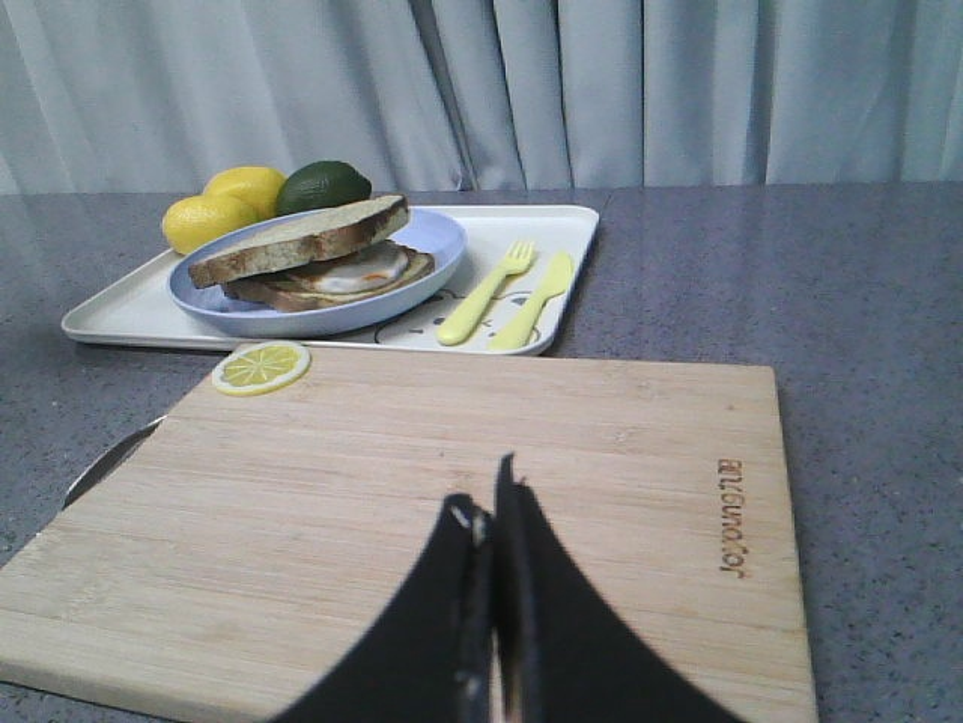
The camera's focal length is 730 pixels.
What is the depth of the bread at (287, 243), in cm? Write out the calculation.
Real size ≈ 16.4 cm
Edge pixels: (190, 266), (408, 215)
Size in the image = √((408 − 190)² + (266 − 215)²) = 224 px
Distance = focal length × real size / size in the image = 730 × 16.4 / 224 = 53.4 cm
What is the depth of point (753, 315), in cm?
47.4
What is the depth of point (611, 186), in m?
0.72
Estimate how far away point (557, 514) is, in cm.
31.0
